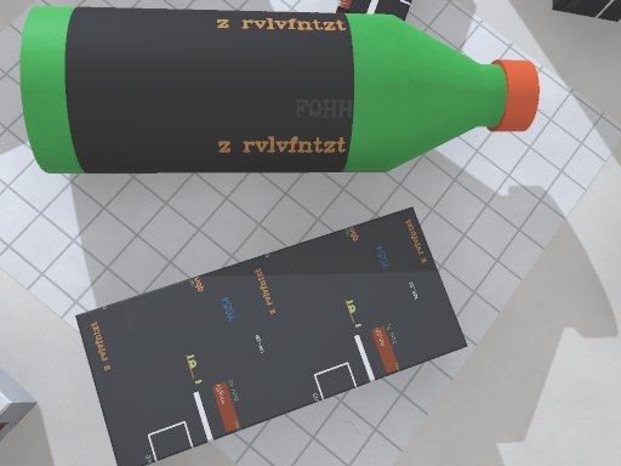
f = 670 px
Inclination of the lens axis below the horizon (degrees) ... 75
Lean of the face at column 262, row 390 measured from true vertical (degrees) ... 90
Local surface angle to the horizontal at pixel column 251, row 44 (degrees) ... 8
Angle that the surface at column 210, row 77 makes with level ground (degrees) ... 15
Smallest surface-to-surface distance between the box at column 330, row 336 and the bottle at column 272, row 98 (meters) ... 0.018
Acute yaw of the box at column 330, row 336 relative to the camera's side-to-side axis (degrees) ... 20
